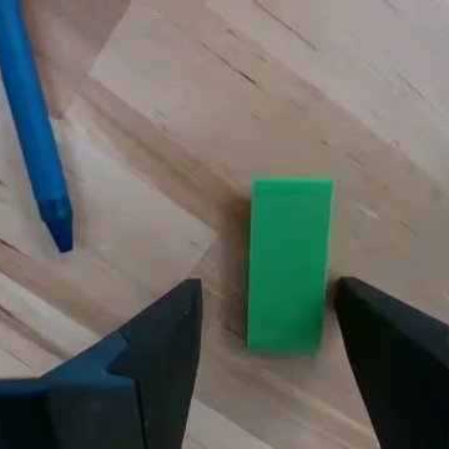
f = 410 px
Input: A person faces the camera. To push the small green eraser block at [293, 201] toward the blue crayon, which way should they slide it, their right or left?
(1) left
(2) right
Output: 2
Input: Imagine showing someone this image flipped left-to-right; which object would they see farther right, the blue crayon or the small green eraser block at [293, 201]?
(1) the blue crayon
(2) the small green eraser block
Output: 1
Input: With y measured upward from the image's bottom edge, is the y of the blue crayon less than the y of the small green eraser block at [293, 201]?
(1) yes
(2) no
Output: 2
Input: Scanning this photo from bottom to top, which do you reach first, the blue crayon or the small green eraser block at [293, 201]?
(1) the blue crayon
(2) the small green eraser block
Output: 2
